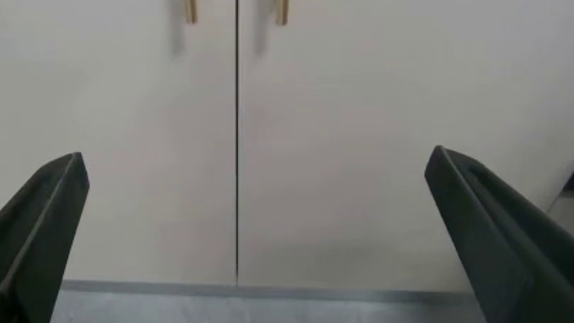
Q1. Could you tell me how far apart point x=154, y=316 and point x=258, y=201 really are in meters? Just the number.
A1. 0.330

Q2. Which of these is closer to the viewer: point x=258, y=201 or point x=42, y=64?
A2. point x=42, y=64

Q3. If you measured from the camera, would point x=564, y=9 or point x=442, y=269 be closer?
A3. point x=564, y=9

Q4. what is distance of point x=154, y=316 to the camera
(in meters) Just the number.
A4. 0.763

